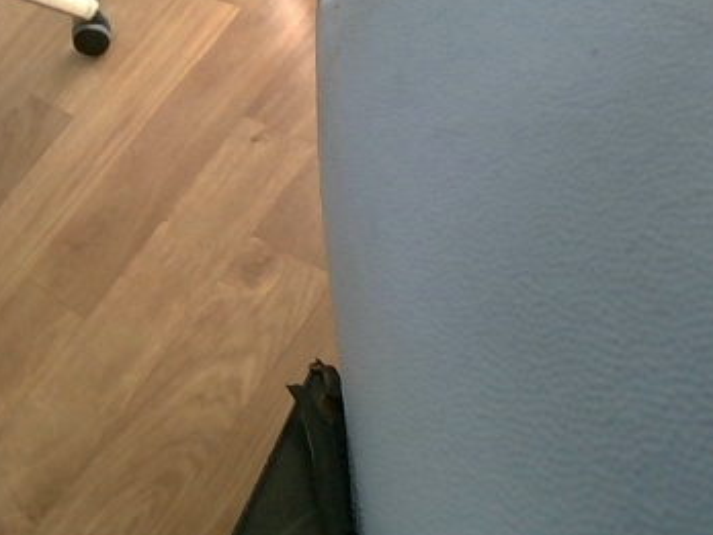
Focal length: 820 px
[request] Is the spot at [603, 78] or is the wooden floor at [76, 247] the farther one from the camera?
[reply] The wooden floor at [76, 247] is the more distant one.
